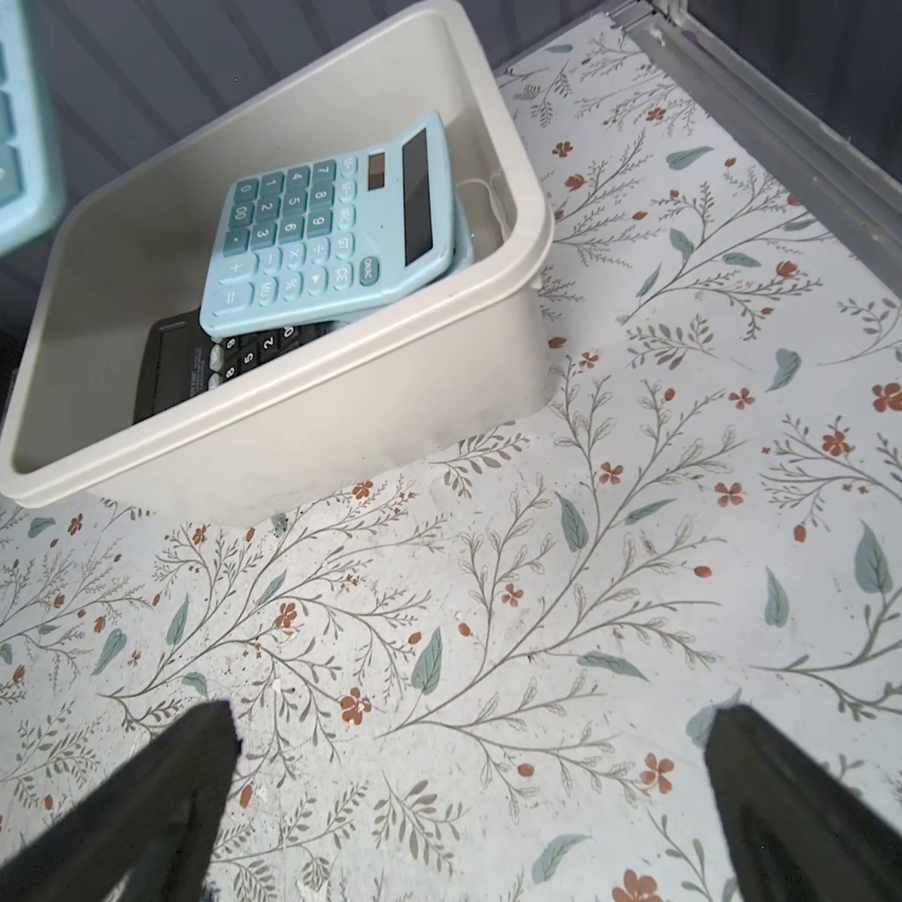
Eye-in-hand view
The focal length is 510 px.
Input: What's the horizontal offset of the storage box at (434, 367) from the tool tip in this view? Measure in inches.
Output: Left: 0.8 inches.
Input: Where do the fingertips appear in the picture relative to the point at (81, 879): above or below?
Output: Above.
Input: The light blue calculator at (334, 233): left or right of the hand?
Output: Left.
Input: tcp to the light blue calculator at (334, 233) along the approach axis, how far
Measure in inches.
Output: 9.6 inches.
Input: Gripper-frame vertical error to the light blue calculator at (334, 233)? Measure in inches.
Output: Up: 2.3 inches.
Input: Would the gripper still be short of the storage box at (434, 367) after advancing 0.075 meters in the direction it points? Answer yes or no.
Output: Yes.
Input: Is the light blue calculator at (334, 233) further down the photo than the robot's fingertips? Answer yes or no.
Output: No.
